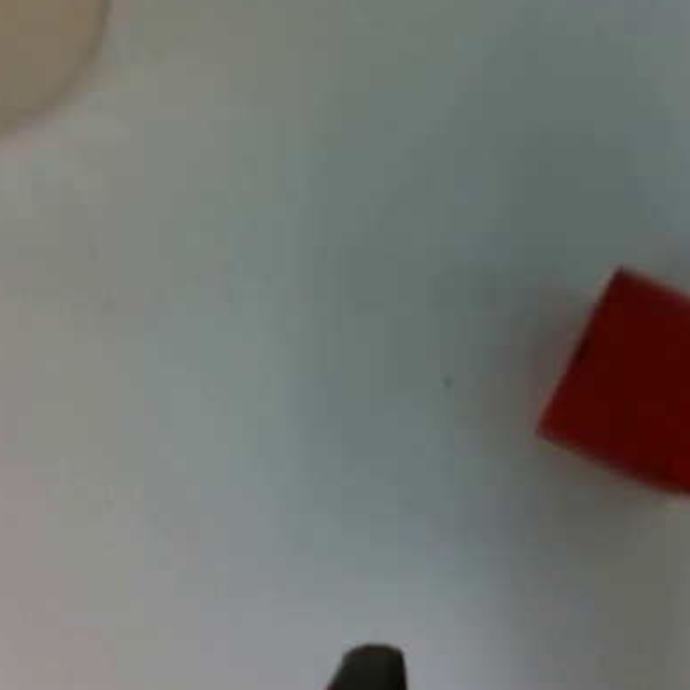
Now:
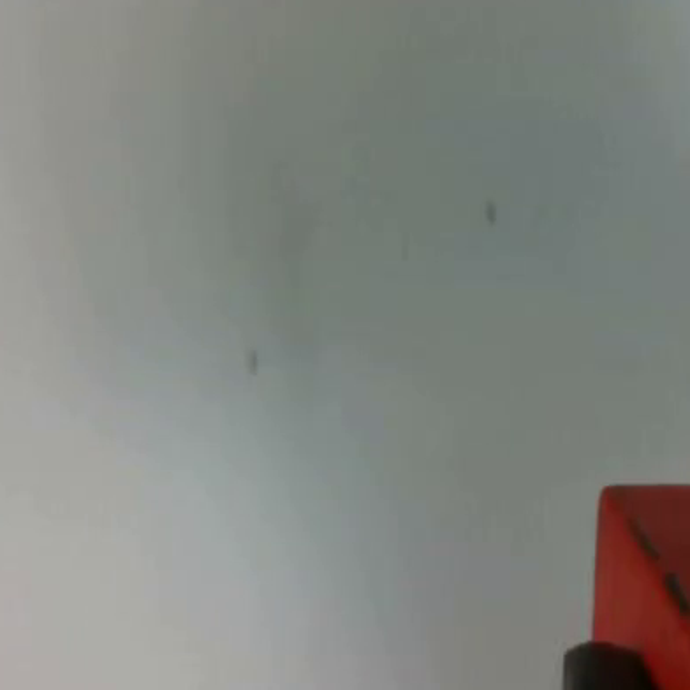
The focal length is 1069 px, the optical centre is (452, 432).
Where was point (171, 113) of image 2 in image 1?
[416, 228]
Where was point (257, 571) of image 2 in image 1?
[436, 519]
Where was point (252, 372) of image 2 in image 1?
[446, 384]
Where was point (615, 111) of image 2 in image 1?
[682, 237]
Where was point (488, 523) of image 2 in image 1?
[592, 500]
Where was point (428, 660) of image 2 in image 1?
[546, 597]
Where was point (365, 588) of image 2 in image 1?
[506, 539]
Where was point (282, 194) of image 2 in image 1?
[475, 277]
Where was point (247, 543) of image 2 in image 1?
[431, 498]
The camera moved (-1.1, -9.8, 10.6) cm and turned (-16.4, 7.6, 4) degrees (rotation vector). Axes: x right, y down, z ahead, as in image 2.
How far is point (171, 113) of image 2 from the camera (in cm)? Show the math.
In image 1: (416, 228)
Lens distortion: small
Corrected for the turn = (416, 228) rotated by (16.4, -7.6, -4) degrees = (233, -115)
Disparity in y = -115 − 113 = -228 px
Pixels from centre = -115 − 432 = -547 px
Depth = (focal length × move down − pixels from centre × move ahead) ÷ disparity = (1069 × (-9.8) − (-547) × 10.6) ÷ (-228) = (-10476.2 − (-5798.2)) ÷ (-228) = -4678 ÷ (-228) = 20.5 cm
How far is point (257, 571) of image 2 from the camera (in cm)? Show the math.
In image 1: (436, 519)
Lens distortion: small
Corrected for the turn = (436, 519) rotated by (16.4, -7.6, -4) degrees = (286, 215)
Disparity in y = 215 − 571 = -356 px
Pixels from centre = 215 − 432 = -217 px
Depth = (focal length × move down − pixels from centre × move ahead) ÷ disparity = (1069 × (-9.8) − (-217) × 10.6) ÷ (-356) = (-10476.2 − (-2300.2)) ÷ (-356) = -8176 ÷ (-356) = 23.0 cm
